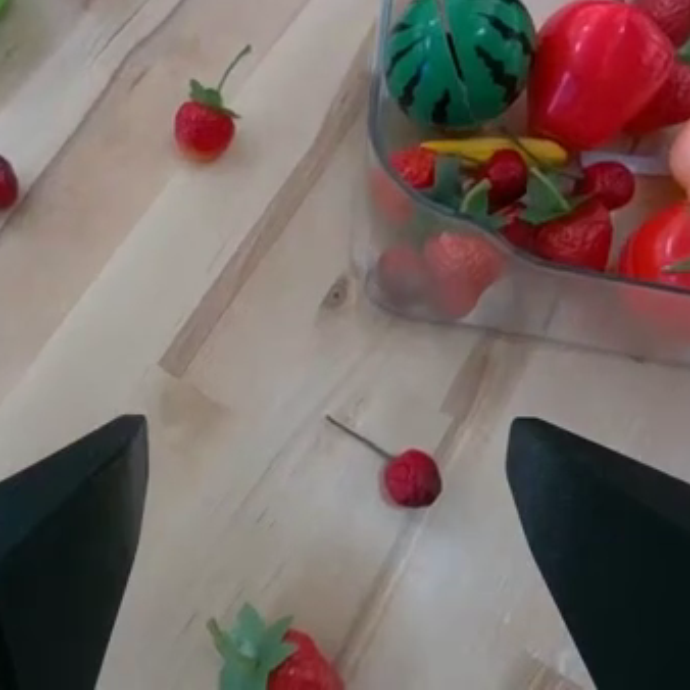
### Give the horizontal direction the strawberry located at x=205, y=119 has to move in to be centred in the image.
right

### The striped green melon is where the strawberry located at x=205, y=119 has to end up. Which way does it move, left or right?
right

